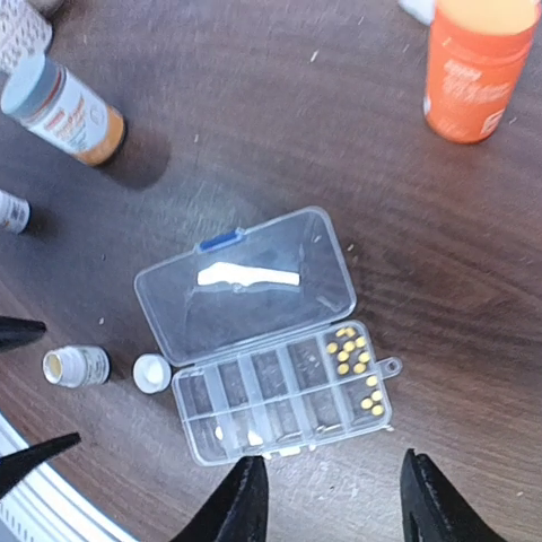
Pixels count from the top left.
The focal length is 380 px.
Question: My fingers vs the orange bottle: how far apart, left to right? Use a full sentence.
Answer: Measured left/right from the fingertips, the orange bottle sits 6.8 cm right.

Question: From the tips of the fingers, how far forward along the approach axis is the orange bottle? Use a full sentence.
Answer: Counting only the direction the gripper points, the orange bottle is ahead of the jaw tips by 11.1 cm.

Question: wrist view, fingers at the orange bottle, up or down? Use a full sentence.
Answer: To be aimed dead at the orange bottle, I should move in my camera view up.

